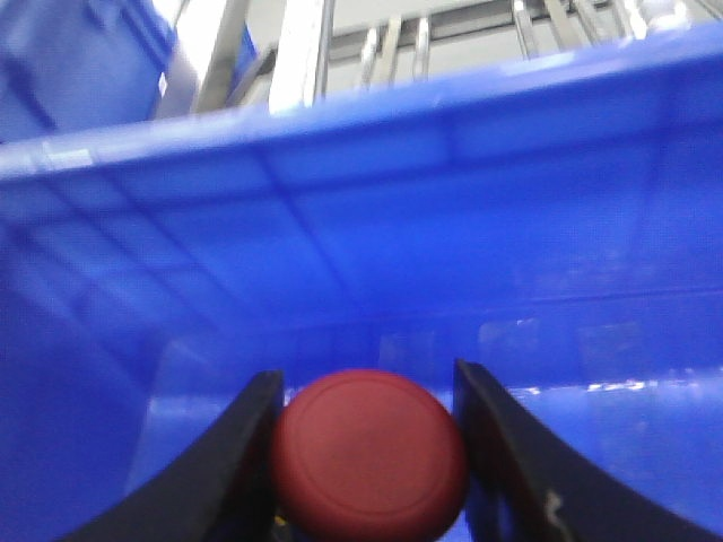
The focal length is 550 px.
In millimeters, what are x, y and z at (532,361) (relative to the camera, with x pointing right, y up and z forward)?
(91, -54, 291)

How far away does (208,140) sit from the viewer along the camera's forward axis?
20.7 centimetres

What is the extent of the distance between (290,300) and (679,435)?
0.658ft

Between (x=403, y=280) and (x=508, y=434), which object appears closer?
(x=508, y=434)

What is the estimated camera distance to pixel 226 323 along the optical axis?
0.337m

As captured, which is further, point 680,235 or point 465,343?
point 465,343

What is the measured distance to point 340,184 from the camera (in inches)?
8.70

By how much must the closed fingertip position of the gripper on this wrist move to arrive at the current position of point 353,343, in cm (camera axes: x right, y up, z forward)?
(-0.6, -1.7, 20.4)

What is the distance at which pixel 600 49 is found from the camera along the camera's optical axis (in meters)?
0.179

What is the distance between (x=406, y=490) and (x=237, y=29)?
55.4 centimetres

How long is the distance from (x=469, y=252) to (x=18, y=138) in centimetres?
28.0

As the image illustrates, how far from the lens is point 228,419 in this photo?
92 millimetres

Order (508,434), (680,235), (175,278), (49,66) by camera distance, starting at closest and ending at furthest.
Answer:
(508,434) < (680,235) < (175,278) < (49,66)

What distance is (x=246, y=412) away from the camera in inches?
3.67

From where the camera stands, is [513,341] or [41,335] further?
[513,341]

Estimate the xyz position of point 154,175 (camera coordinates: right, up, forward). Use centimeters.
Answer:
(-8.1, 3.3, 22.3)

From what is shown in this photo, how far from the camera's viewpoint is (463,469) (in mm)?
106

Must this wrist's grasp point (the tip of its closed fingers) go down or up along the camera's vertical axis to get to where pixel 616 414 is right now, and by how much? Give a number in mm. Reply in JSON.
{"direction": "down", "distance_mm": 43}

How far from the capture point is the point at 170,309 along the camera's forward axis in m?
0.323

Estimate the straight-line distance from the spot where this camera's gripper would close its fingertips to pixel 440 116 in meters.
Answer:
0.111

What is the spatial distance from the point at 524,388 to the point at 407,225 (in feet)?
0.367

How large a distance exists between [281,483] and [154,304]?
9.36 inches

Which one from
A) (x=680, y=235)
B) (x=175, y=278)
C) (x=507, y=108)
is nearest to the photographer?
(x=507, y=108)

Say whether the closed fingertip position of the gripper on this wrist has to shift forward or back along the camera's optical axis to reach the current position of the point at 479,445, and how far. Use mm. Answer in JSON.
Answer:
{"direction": "back", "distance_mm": 22}

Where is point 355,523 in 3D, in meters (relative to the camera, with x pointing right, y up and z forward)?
(0.000, -0.047, 0.100)

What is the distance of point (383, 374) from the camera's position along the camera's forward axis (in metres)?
0.116

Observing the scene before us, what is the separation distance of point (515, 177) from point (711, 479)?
0.162m
